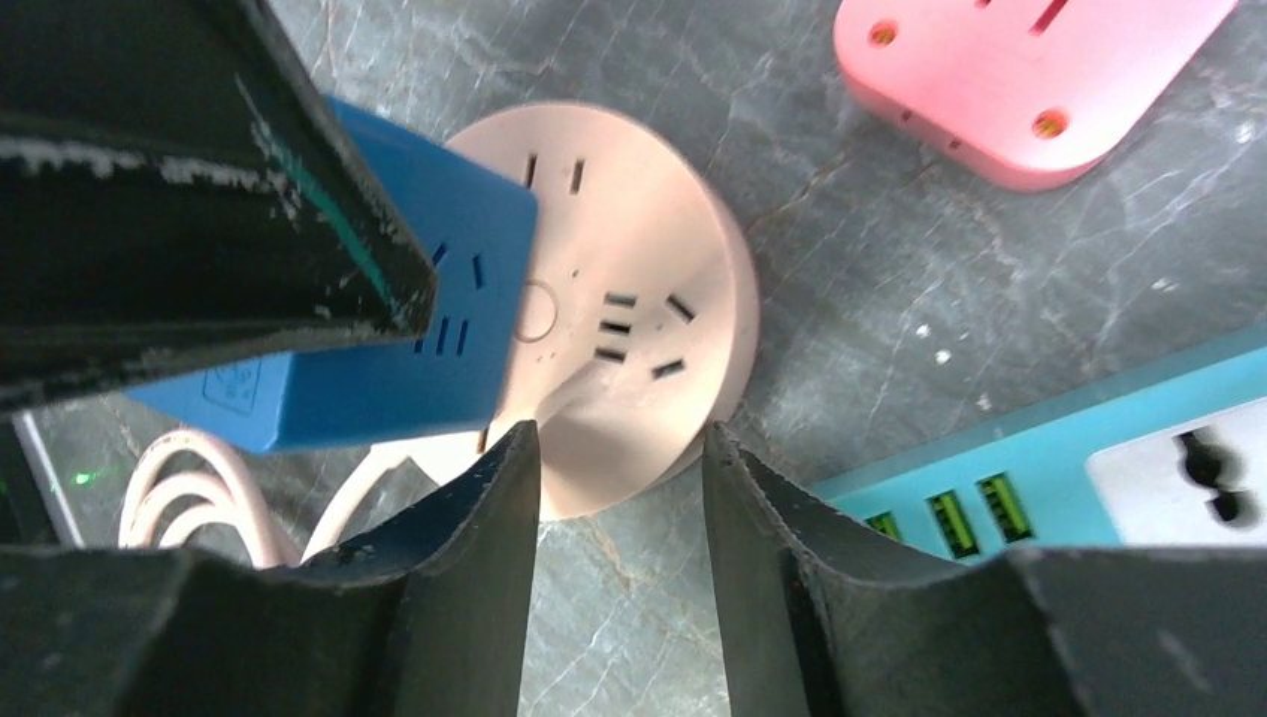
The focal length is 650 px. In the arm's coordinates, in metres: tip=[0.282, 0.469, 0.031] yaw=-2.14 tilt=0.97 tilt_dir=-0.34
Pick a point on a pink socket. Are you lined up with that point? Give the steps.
Pink socket: at (613, 329)
Going straight down, the gripper lands at: (623, 433)
Offset right in the image ≈ -0.001 m
Offset up in the image ≈ 0.023 m
Image right, in the arm's axes = (cos(yaw), sin(yaw)) = (cos(-2.14), sin(-2.14)) = (-0.539, -0.842)
Image up, in the arm's axes = (-sin(yaw), cos(yaw)) = (0.842, -0.539)
Move = offset right × image right + offset up × image up = -0.001 × (-0.539, -0.842) + 0.023 × (0.842, -0.539) = (0.020, -0.012) m
Goal = tip + move = (0.282, 0.469) + (0.020, -0.012) = (0.302, 0.457) m
Distance to move = √(0.020² + (-0.012)²) = 0.023 m
Lined up (within 0.02 m)? 0.023 ≥ 0.02, so no
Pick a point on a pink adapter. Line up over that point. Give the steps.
Pink adapter: at (1016, 60)
Going straight down, the gripper lands at: (623, 433)
Offset right in the image ≈ 0.084 m
Offset up in the image ≈ 0.077 m
Image right, in the arm's axes = (cos(yaw), sin(yaw)) = (cos(-2.14), sin(-2.14)) = (-0.539, -0.842)
Image up, in the arm's axes = (-sin(yaw), cos(yaw)) = (0.842, -0.539)
Move = offset right × image right + offset up × image up = 0.084 × (-0.539, -0.842) + 0.077 × (0.842, -0.539) = (0.020, -0.112) m
Goal = tip + move = (0.282, 0.469) + (0.020, -0.112) = (0.302, 0.357) m
Distance to move = √(0.020² + (-0.112)²) = 0.114 m
Lined up already (within 0.02 m)? 0.114 ≥ 0.02, so no
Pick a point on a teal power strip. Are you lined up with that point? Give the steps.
Teal power strip: at (1045, 478)
Going straight down, the gripper lands at: (623, 433)
Offset right in the image ≈ 0.083 m
Offset up in the image ≈ -0.007 m
Image right, in the arm's axes = (cos(yaw), sin(yaw)) = (cos(-2.14), sin(-2.14)) = (-0.539, -0.842)
Image up, in the arm's axes = (-sin(yaw), cos(yaw)) = (0.842, -0.539)
Move = offset right × image right + offset up × image up = 0.083 × (-0.539, -0.842) + (-0.007) × (0.842, -0.539) = (-0.051, -0.066) m
Goal = tip + move = (0.282, 0.469) + (-0.051, -0.066) = (0.231, 0.403) m
Distance to move = √((-0.051)² + (-0.066)²) = 0.083 m
Lined up (within 0.02 m)? 0.083 ≥ 0.02, so no
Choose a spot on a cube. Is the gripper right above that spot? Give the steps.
Cube: at (344, 381)
Going straight down, the gripper lands at: (623, 433)
Offset right in the image ≈ -0.032 m
Offset up in the image ≈ 0.011 m
Image right, in the arm's axes = (cos(yaw), sin(yaw)) = (cos(-2.14), sin(-2.14)) = (-0.539, -0.842)
Image up, in the arm's axes = (-sin(yaw), cos(yaw)) = (0.842, -0.539)
Move = offset right × image right + offset up × image up = -0.032 × (-0.539, -0.842) + 0.011 × (0.842, -0.539) = (0.027, 0.021) m
Goal = tip + move = (0.282, 0.469) + (0.027, 0.021) = (0.309, 0.490) m
Distance to move = √(0.027² + 0.021²) = 0.034 m
Lined up (within 0.02 m)? 0.034 ≥ 0.02, so no
